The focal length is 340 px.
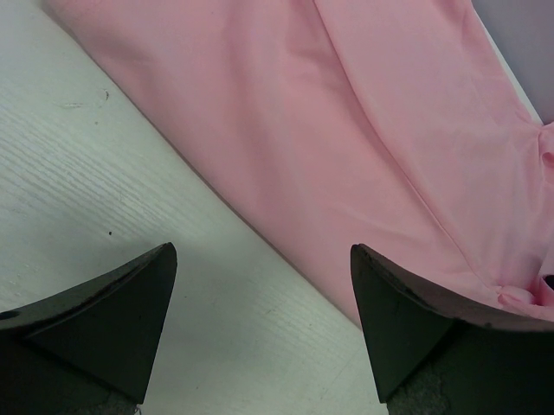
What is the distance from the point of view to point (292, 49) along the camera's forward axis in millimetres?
225

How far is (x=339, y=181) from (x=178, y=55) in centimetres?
13.1

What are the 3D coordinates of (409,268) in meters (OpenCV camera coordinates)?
(0.110, 0.047, 0.278)

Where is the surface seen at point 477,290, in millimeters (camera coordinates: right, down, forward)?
(195, 76, 325)

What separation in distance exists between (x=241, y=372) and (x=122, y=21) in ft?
0.669

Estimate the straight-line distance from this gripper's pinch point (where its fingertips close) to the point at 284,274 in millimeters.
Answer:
73

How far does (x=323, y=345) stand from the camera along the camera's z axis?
9.15 inches

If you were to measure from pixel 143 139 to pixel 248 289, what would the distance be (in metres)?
0.103

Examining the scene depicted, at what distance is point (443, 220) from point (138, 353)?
276mm

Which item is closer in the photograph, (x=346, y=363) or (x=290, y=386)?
(x=290, y=386)

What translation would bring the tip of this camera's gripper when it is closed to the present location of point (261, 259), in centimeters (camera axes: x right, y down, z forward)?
(-0.3, 1.3, 6.1)

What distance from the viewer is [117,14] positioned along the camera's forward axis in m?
0.172

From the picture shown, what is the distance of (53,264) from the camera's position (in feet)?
0.512

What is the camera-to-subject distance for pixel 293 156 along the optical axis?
0.223 metres

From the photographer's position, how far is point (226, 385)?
197mm

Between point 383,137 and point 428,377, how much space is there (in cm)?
21.9

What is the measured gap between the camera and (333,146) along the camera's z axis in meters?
0.241

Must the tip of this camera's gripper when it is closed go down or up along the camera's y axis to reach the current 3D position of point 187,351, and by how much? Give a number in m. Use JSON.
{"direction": "down", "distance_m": 0.060}

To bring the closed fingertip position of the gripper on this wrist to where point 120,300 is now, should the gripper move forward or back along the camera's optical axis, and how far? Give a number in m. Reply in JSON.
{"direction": "back", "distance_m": 0.053}

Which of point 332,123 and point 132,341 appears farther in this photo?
point 332,123

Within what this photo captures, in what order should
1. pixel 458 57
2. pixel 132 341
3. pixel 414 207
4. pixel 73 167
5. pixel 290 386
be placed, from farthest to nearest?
pixel 458 57, pixel 414 207, pixel 290 386, pixel 73 167, pixel 132 341

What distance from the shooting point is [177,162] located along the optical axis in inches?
7.33

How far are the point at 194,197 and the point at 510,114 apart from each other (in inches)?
14.17

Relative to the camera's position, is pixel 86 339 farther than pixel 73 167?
No

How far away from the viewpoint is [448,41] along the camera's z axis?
31.2cm

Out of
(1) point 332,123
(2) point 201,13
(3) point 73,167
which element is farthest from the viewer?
(1) point 332,123

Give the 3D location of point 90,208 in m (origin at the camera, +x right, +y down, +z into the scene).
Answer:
(-0.090, -0.001, 0.164)
